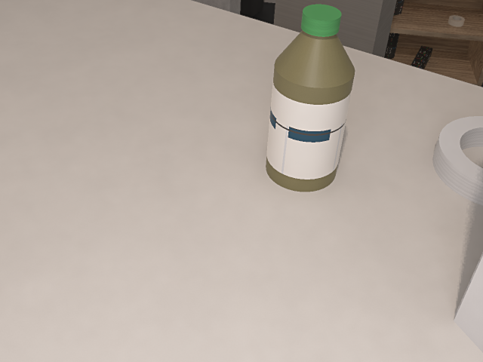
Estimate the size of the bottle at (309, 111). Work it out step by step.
Physical size ≈ 16.2 cm
Opposite edges: (302, 191), (320, 4)
Size in the image = √((320 − 302)² + (191 − 4)²) = 188 px
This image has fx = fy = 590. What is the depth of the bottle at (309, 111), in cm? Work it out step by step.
Distance = focal length × physical size ÷ size in the image = 590 × 16.2 ÷ 188 = 50.8 cm
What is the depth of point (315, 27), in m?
0.451
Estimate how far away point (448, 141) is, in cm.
56.1
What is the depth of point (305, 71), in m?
0.463
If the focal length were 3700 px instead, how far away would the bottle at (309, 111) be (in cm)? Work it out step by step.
Distance = focal length × physical size ÷ size in the image = 3700 × 16.2 ÷ 188 = 318.8 cm
